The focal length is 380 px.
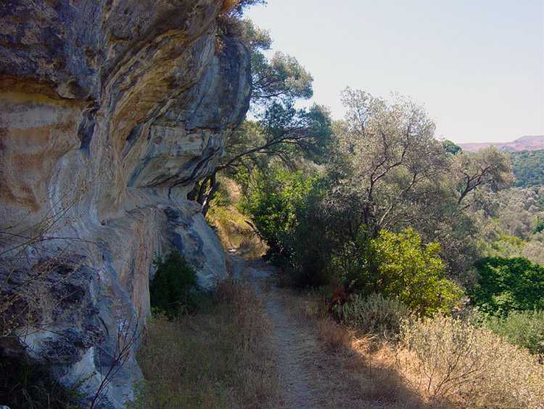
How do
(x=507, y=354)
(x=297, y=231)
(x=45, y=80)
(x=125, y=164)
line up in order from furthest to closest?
1. (x=297, y=231)
2. (x=125, y=164)
3. (x=507, y=354)
4. (x=45, y=80)

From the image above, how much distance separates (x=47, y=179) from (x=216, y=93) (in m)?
7.06

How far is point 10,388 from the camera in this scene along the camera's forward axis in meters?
2.52

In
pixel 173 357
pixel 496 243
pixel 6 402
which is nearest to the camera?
pixel 6 402

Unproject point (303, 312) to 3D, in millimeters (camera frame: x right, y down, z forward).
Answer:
(716, 2438, 8656)

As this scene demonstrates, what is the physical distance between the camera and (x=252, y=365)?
5.52 metres

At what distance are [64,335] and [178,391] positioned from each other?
1789mm

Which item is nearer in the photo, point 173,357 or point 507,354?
point 173,357

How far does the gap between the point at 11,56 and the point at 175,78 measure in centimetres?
360

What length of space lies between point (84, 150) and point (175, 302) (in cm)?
358

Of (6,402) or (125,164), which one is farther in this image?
(125,164)

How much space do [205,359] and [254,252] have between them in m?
11.6

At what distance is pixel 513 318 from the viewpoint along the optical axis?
10258 millimetres

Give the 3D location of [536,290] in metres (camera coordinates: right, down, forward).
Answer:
(8.23, 2.69, 11.87)

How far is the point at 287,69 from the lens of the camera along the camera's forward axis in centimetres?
1675

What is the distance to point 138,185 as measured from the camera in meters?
8.68

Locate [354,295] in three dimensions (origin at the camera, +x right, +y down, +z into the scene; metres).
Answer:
(1.80, 1.99, 8.35)

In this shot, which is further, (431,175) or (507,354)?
(431,175)

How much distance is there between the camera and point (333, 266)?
10664 millimetres

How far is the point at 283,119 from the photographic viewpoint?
52.4 feet

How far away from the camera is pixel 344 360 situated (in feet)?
20.4

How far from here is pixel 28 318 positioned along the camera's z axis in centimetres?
260

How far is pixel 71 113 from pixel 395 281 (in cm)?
684
